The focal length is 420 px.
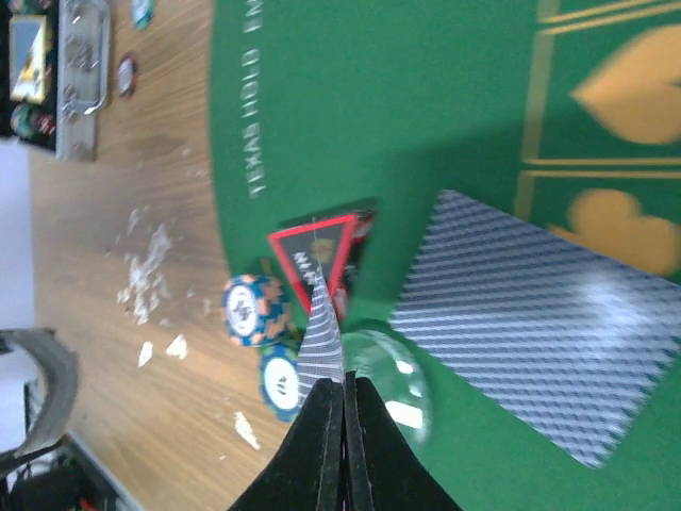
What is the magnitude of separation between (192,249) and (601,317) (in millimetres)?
259

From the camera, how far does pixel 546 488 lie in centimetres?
13.8

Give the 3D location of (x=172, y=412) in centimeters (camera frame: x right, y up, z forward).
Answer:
(-13.7, -12.6, 33.6)

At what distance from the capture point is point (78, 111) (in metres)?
0.40

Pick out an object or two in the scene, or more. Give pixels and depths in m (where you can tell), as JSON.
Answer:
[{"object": "striped cloth", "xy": [318, 320]}, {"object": "flat card", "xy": [531, 340], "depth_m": 0.138}]

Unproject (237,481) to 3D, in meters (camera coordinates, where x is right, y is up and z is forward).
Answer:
(-0.069, -0.149, 0.274)

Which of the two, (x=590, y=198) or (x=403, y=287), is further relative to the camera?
(x=403, y=287)

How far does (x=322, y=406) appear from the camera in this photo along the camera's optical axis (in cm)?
7.6

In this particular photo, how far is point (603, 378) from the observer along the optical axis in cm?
12.3

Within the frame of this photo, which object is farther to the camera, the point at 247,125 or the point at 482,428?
the point at 247,125

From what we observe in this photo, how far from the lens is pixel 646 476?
120mm

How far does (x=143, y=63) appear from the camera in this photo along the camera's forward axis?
1.139 ft

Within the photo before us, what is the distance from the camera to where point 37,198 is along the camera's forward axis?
620 mm

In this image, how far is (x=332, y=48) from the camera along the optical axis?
0.20 metres

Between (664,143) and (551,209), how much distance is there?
3.4cm

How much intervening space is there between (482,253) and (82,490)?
21.33 inches

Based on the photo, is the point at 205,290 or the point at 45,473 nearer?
the point at 205,290

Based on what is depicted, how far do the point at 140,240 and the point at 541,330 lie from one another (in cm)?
33.5
